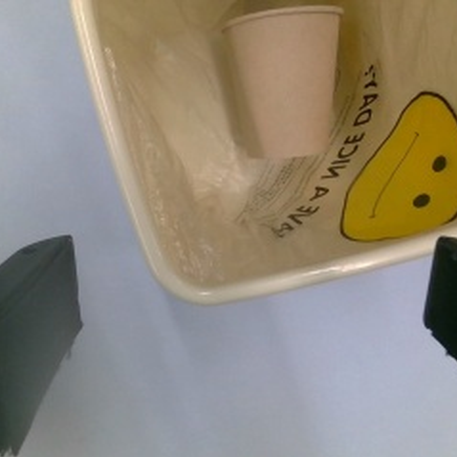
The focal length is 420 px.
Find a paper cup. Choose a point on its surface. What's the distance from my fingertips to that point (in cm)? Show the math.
Where the fingertips would meet: pixel (246, 253), depth ≈ 11.2 cm
Paper cup: pixel (293, 115), depth ≈ 27.2 cm
Forward = object depth - fingertip depth = 27.2 - 11.2 = 16.0 cm
Right of the fingertips ≈ 4.4 cm
Down from the fingertips ≈ -8.1 cm
Straight-line distance = sqrt(forward^2 + right^2 + down^2) = sqrt(16.0^2 + 4.4^2 + (-8.1)^2) = 18.5 cm
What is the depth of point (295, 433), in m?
0.356
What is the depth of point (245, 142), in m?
0.299
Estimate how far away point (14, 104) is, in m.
0.305
